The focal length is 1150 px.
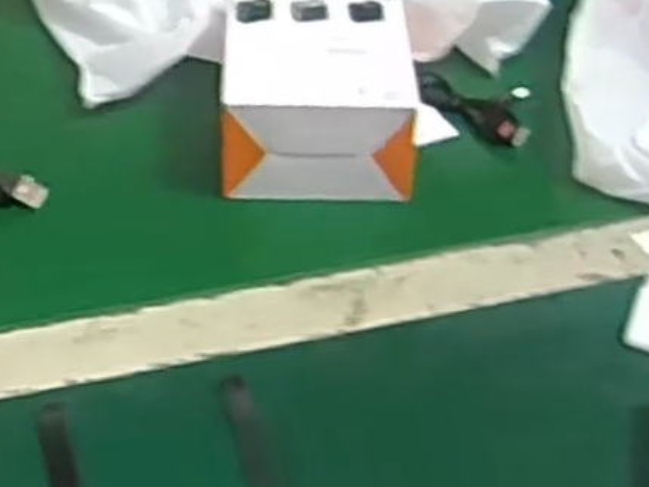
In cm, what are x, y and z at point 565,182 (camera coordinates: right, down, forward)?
(13.8, -3.5, 66.0)

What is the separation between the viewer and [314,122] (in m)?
0.586

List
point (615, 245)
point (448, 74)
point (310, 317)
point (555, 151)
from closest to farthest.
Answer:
point (310, 317)
point (615, 245)
point (555, 151)
point (448, 74)

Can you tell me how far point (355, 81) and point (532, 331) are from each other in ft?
0.513

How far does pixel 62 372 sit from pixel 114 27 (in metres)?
0.250

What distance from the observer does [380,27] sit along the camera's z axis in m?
0.629

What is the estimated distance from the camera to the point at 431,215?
2.316 ft

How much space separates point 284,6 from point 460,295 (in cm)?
19.8

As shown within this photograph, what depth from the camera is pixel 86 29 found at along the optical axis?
2.253 ft

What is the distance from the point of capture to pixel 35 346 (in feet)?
1.712

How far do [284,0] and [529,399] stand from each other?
0.879 feet

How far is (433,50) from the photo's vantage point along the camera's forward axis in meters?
0.682

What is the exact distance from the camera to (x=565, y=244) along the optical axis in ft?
1.955

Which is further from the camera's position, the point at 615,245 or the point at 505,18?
the point at 505,18

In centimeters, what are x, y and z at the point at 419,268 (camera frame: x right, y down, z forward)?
(4.7, 1.2, 56.8)

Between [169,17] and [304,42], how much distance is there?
100 millimetres

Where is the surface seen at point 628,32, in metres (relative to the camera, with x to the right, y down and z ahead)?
(0.183, -0.127, 0.695)

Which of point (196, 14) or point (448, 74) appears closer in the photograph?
point (196, 14)

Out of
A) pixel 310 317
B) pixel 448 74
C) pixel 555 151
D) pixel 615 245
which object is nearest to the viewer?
pixel 310 317

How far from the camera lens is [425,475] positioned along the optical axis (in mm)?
493

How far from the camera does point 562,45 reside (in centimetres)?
68.9

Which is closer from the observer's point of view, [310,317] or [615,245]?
[310,317]
